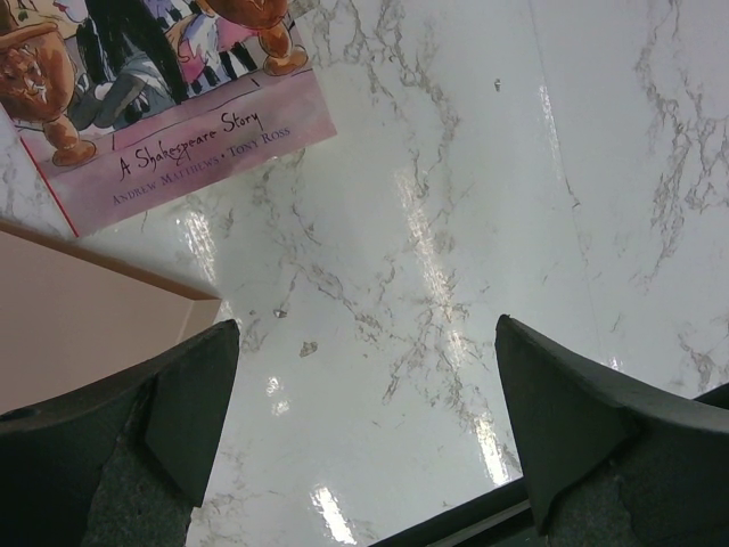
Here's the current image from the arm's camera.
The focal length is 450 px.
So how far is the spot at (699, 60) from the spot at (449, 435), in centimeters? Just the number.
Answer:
25.9
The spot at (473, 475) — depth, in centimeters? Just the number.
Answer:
28.2
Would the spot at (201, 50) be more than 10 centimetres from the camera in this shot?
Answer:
yes
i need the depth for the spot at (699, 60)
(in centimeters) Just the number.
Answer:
24.9
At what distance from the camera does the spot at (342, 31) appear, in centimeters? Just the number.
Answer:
21.0
